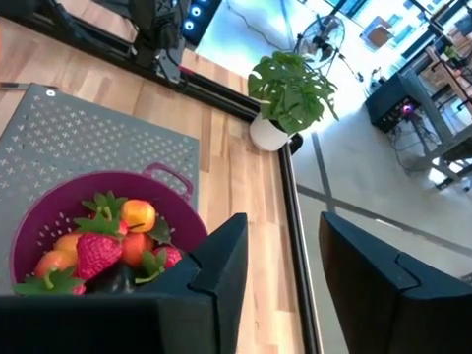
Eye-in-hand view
axial distance tip to the colander at column 45, row 211	4.9 in
required lateral move for the colander at column 45, row 211	left
